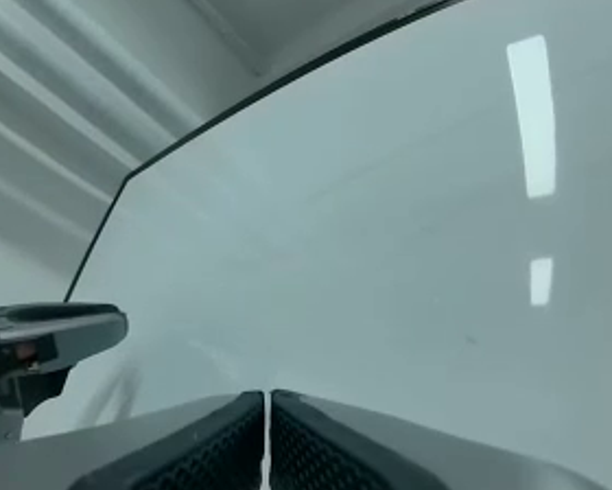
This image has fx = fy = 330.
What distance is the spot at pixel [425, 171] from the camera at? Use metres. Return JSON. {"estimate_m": 0.206}
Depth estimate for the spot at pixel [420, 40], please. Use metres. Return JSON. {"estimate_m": 0.281}
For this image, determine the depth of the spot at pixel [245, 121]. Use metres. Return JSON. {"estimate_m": 0.414}
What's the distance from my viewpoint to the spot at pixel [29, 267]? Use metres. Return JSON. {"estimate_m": 0.894}
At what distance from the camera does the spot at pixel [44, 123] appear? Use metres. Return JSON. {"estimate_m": 0.950}
